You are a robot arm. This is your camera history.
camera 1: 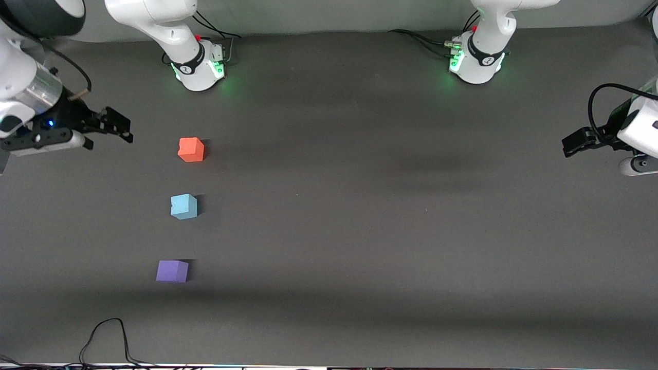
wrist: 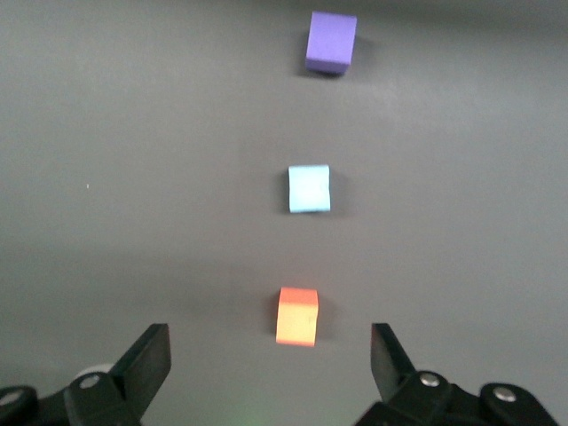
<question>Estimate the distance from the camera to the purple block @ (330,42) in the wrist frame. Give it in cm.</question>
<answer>46.1 cm</answer>
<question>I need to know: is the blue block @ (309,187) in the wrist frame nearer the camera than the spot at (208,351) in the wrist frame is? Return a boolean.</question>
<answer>true</answer>
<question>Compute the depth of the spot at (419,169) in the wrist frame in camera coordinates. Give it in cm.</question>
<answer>53.9 cm</answer>
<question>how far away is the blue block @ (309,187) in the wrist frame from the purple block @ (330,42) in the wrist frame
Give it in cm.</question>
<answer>20.0 cm</answer>
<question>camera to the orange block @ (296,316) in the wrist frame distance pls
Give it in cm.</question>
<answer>52.2 cm</answer>
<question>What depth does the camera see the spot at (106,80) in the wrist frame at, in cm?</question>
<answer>53.9 cm</answer>
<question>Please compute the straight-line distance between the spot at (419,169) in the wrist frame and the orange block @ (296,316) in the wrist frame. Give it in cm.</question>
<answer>29.7 cm</answer>
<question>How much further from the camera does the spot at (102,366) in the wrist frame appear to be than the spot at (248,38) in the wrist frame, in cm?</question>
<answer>9.4 cm</answer>
